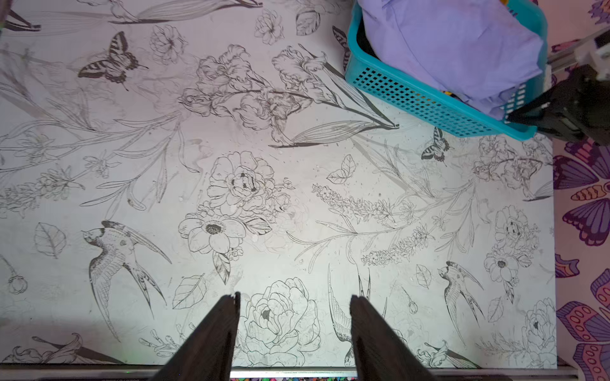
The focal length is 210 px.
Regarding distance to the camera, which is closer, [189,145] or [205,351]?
[205,351]

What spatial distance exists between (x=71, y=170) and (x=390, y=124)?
1.751ft

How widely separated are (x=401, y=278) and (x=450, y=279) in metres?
0.11

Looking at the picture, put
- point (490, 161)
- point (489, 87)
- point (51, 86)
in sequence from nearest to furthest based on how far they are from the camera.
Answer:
point (51, 86), point (489, 87), point (490, 161)

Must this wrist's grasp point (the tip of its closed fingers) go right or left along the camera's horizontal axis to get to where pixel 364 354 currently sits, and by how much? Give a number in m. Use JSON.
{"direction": "right", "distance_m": 0.028}

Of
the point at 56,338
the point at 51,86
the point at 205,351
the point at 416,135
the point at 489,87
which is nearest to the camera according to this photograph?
the point at 205,351

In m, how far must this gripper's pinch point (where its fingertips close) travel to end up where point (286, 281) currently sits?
0.28

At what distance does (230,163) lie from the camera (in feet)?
1.16

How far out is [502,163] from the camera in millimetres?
495

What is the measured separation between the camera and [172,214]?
0.33 metres

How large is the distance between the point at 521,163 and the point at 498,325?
350 mm

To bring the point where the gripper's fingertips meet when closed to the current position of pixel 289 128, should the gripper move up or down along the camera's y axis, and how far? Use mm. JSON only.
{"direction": "up", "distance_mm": 148}

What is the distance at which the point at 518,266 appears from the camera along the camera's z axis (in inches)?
18.73

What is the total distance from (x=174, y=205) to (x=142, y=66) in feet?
0.70

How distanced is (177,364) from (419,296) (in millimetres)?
468

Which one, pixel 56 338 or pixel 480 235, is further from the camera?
pixel 480 235

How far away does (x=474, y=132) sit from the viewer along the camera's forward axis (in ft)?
1.35

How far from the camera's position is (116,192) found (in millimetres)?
311

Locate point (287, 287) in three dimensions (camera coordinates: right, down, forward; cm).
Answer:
(-1.3, 15.7, 35.5)

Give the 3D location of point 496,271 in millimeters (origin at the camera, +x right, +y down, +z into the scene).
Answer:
(433, 172, 460)

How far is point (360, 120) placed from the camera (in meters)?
0.42

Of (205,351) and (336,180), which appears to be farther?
(336,180)

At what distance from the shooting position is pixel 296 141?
38.3 cm

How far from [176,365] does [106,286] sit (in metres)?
0.34

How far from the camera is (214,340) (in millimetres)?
70

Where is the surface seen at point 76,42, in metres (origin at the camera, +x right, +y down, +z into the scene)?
(-0.326, -0.202, 0.318)

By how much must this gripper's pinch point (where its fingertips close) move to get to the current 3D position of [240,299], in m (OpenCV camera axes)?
(-0.087, 0.116, 0.240)
